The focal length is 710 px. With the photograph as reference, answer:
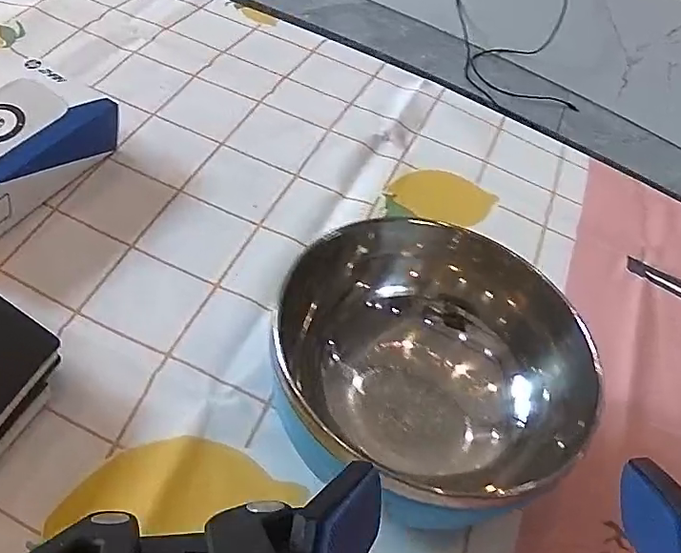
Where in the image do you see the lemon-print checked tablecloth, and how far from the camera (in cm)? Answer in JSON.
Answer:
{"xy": [231, 145], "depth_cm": 41.0}

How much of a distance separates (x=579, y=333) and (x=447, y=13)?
1295 millimetres

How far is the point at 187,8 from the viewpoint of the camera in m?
0.51

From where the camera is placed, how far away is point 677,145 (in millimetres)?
1396

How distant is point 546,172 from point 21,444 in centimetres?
36.4

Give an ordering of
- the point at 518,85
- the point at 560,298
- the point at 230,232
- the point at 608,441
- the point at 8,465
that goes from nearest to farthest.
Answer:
the point at 8,465, the point at 560,298, the point at 608,441, the point at 230,232, the point at 518,85

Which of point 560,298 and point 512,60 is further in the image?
point 512,60

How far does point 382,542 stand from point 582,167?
32.4 cm

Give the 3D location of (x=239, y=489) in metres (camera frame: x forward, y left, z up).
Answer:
(0.272, 0.042, -0.083)

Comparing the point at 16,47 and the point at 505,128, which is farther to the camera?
the point at 505,128

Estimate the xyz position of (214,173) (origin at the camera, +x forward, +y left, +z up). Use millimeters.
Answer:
(392, 72, 57)

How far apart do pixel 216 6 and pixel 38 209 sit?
0.823 ft

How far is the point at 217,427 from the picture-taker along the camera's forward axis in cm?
28.7

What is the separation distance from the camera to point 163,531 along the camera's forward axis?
25.2cm

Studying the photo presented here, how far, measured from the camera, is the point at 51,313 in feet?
1.00

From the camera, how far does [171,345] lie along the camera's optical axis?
0.31 m

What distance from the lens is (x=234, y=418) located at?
29.1cm

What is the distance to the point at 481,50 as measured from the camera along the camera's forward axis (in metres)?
1.45
